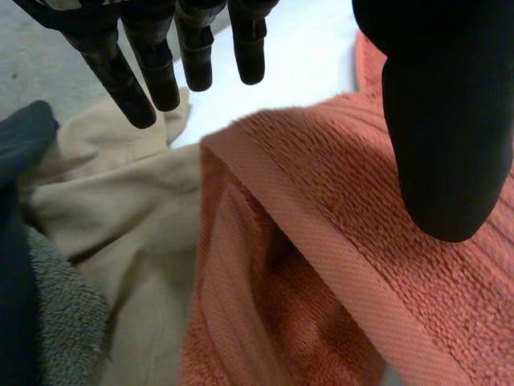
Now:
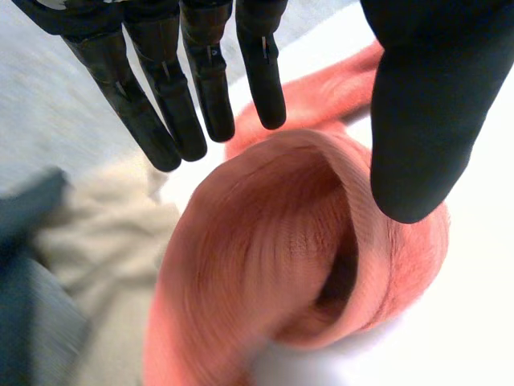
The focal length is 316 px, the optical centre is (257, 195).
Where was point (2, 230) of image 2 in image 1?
out of view
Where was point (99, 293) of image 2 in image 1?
[124, 270]
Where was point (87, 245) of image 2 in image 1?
[99, 206]
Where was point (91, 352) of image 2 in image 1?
[125, 353]
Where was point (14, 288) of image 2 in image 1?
[9, 267]
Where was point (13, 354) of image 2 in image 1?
[18, 365]
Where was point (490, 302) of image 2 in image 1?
out of view
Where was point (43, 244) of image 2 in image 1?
[40, 203]
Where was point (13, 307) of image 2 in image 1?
[10, 296]
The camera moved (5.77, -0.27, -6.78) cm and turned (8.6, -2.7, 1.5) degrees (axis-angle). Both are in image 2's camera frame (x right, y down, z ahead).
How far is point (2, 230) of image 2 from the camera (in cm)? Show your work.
Same point in image 1: out of view, so can't triangulate
Estimated depth: about 26.8 cm
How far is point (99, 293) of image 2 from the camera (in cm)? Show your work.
Same point in image 1: (124, 270)
Lens distortion: small
Corrected for the turn = (124, 270) rotated by (-8.6, 2.7, -1.5) degrees = (138, 324)
Shift in x = 138 - 99 = 39 px
Pixels from centre = 138 - 257 = -119 px
Depth = (focal length * move right - pixels from centre * move ahead) / shift = (316 * 5.77 - (-119) * (-6.78)) / 39 = (1823.32 - 806.82) / 39 = 1016.5 / 39 = 26.1 cm
